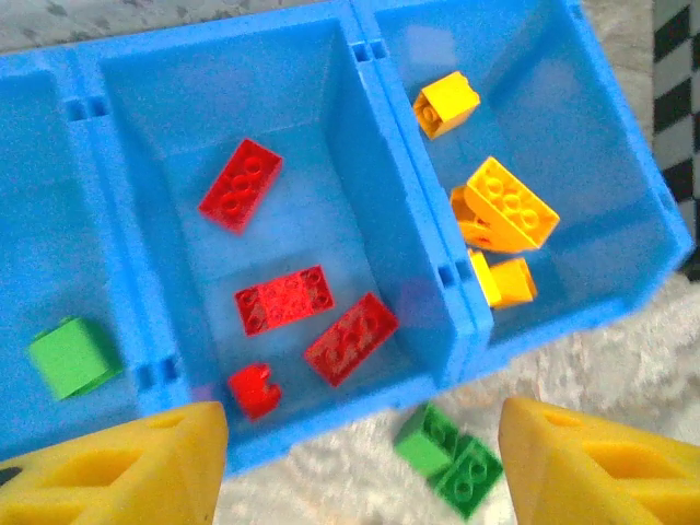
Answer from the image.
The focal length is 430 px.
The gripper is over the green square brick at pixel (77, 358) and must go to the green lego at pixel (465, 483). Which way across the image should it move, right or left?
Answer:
right
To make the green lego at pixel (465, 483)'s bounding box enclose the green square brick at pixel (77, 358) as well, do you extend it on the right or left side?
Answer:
left
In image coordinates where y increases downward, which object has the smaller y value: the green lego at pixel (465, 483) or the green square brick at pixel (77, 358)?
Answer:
the green square brick
